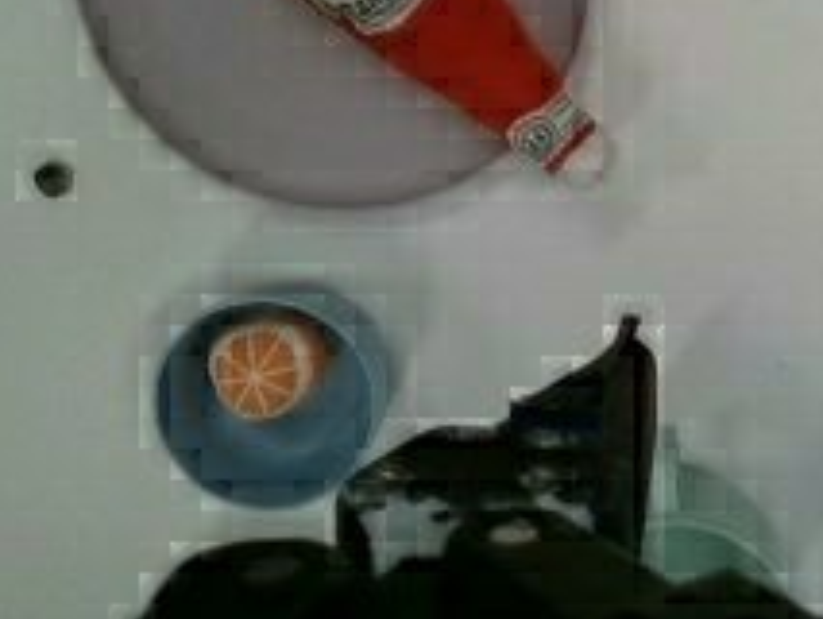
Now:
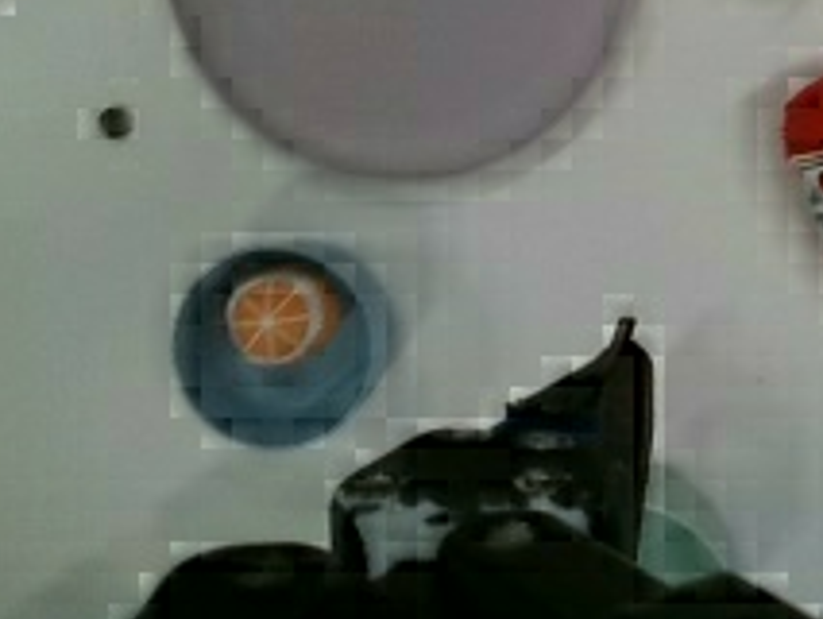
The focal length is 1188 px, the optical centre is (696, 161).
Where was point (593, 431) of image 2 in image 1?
on the gripper
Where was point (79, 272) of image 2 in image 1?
[43, 343]
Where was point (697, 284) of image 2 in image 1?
[701, 279]
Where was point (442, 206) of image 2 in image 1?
[420, 228]
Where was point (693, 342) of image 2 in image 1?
[702, 340]
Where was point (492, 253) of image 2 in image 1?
[479, 271]
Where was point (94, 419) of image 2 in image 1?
[74, 499]
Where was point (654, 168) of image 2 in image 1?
[641, 160]
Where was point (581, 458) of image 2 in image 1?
on the gripper
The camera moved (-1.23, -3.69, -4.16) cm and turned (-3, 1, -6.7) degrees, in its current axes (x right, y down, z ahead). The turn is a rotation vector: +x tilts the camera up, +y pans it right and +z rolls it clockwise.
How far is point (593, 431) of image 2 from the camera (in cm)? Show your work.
In image 1: it moves with the camera, so can't triangulate
Depth by eye ~ 12.5 cm
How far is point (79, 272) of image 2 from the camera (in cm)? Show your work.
In image 1: (43, 343)
Lens distortion: small
With the camera's turn undone = (43, 343) rotated by (3, -1, 6.7) degrees = (6, 203)
Shift in x = 6 - 79 = -73 px
Pixels from centre = 6 - 696 = -690 px
Depth = (focal length * move right - pixels from centre * move ahead) / shift = (1188 * (-1.23) - (-690) * (-4.16)) / (-73) = (-1461.24 - 2870.4) / (-73) = -4331.64 / (-73) = 59.3 cm
